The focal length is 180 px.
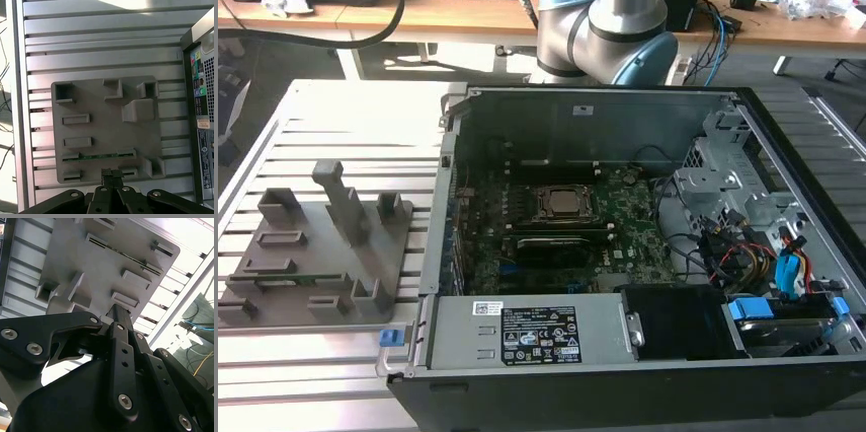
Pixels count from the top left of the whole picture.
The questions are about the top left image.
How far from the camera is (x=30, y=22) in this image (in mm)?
369

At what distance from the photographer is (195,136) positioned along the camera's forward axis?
1.178 feet

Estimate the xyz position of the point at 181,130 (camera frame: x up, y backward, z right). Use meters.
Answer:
(-0.049, -0.375, 0.156)

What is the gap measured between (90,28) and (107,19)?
1.67 inches

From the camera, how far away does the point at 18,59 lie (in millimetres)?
367

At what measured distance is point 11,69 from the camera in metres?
0.362

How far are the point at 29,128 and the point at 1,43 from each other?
1.111 metres

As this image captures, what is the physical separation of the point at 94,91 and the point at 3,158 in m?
1.098

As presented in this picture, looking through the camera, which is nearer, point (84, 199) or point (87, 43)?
point (84, 199)

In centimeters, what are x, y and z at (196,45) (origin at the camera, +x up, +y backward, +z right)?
(11.6, -33.6, 16.8)

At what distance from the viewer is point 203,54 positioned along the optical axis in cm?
32.3

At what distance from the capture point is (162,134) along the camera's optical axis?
14.68 inches

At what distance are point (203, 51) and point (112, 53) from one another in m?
0.172

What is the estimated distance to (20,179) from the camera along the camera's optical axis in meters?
0.349

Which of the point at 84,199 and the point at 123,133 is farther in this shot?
the point at 123,133

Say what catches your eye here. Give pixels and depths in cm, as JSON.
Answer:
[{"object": "grey holder plate", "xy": [106, 131], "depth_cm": 35.8}, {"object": "slatted metal table", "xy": [101, 49], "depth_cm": 37.6}]

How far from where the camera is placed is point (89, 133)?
13.98 inches

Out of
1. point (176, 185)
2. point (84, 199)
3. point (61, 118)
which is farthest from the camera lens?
point (176, 185)
